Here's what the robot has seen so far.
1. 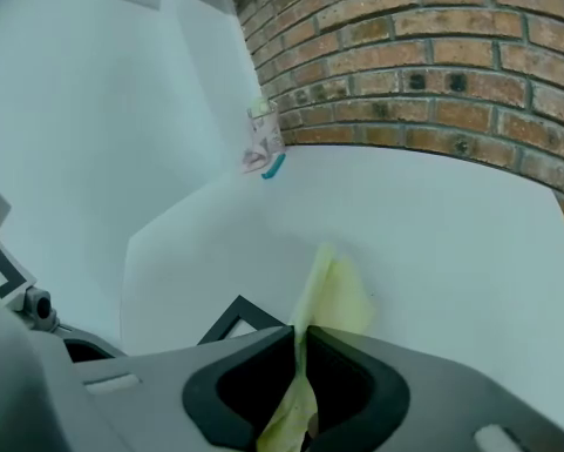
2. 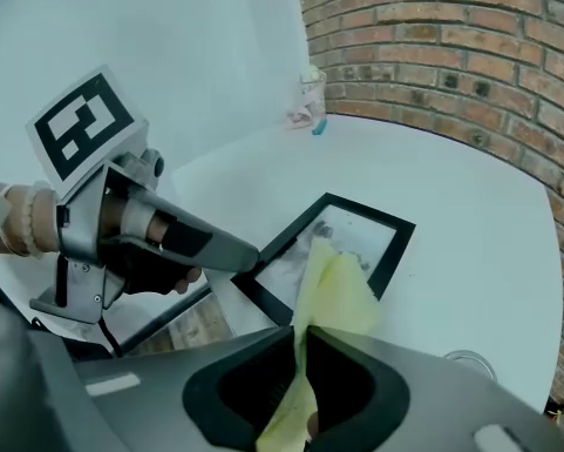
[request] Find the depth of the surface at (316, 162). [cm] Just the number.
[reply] 31
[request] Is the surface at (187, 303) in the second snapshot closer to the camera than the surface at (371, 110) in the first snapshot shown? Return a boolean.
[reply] false
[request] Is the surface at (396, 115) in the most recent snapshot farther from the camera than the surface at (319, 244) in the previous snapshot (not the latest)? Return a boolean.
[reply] true
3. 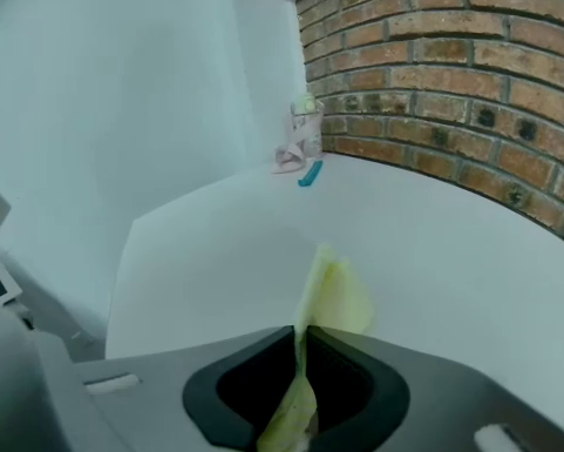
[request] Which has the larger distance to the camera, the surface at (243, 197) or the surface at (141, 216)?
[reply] surface at (141, 216)
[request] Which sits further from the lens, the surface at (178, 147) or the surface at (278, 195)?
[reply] surface at (178, 147)
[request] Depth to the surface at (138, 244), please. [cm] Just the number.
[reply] 29
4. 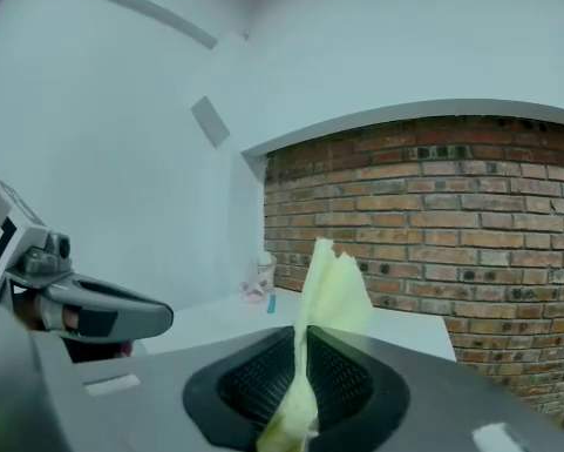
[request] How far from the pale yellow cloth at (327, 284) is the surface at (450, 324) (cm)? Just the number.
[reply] 66
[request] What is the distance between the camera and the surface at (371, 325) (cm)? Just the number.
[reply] 43
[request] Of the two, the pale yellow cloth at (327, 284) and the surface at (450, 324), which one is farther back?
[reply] surface at (450, 324)
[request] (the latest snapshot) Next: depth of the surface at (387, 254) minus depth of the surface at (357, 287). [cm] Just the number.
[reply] 43
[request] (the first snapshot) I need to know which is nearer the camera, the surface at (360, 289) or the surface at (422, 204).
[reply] surface at (360, 289)
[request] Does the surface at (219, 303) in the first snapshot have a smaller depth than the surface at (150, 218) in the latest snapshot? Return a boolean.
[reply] true
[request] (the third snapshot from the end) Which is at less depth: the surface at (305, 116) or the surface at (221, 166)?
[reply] surface at (221, 166)
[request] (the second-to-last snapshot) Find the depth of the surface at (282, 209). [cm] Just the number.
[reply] 29
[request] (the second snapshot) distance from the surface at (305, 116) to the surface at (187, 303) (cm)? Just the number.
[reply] 119
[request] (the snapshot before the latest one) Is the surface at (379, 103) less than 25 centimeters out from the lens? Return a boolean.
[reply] false
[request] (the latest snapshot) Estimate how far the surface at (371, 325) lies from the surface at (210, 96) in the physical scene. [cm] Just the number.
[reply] 110
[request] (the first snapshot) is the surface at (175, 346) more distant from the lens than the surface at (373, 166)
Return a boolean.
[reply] false
